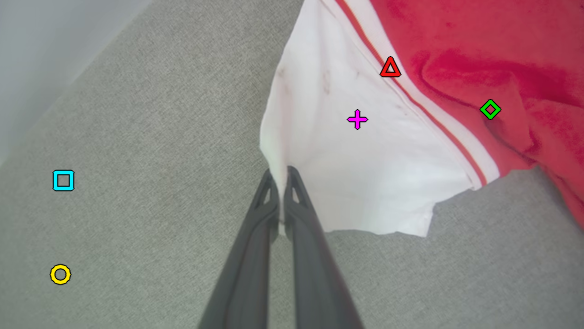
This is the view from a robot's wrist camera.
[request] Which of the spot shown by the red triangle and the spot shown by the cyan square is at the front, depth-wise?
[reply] The spot shown by the red triangle
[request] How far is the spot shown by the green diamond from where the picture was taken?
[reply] 13.0 cm
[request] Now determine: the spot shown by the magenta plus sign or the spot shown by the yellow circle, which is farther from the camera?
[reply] The spot shown by the yellow circle
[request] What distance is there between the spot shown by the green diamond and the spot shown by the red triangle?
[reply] 6.4 cm
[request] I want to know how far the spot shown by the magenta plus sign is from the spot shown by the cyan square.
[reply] 23.3 cm
